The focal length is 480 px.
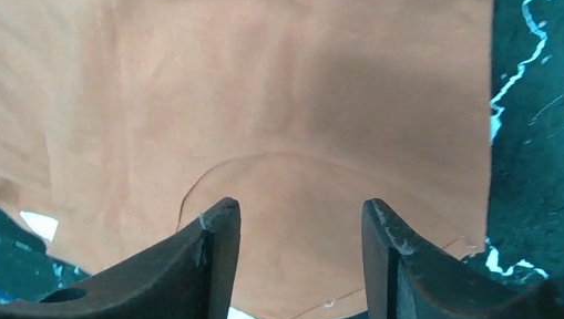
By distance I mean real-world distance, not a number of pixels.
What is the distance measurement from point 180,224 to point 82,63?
0.09 m

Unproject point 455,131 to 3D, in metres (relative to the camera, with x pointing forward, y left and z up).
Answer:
(0.166, -0.062, 0.010)

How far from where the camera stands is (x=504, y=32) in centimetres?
14.5

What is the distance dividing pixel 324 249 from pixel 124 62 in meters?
0.12

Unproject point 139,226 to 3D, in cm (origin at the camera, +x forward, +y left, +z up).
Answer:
(27.0, 7.7, -3.7)

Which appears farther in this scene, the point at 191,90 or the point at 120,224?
the point at 120,224

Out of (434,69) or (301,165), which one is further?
(301,165)

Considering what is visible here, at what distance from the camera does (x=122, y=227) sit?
27.8 cm

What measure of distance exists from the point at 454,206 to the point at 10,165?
257 mm

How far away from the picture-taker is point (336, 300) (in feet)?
0.75

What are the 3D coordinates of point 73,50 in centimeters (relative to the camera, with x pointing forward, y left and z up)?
(23.3, 9.7, 5.1)

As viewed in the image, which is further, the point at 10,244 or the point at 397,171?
the point at 10,244

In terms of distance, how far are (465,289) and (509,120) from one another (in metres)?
0.10

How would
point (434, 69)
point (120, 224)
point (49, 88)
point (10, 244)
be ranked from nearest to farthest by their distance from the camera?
point (434, 69), point (49, 88), point (120, 224), point (10, 244)

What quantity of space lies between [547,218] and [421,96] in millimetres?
63

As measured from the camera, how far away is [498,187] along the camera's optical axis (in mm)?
168

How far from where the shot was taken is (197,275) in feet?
0.32

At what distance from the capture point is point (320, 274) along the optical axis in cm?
22.6

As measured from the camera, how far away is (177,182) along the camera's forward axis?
240mm

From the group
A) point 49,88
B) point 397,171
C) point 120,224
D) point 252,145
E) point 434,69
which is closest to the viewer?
point 434,69

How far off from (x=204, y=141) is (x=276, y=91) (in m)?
0.05

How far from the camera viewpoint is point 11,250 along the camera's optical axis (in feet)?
1.15

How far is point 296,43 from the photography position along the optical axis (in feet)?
0.59
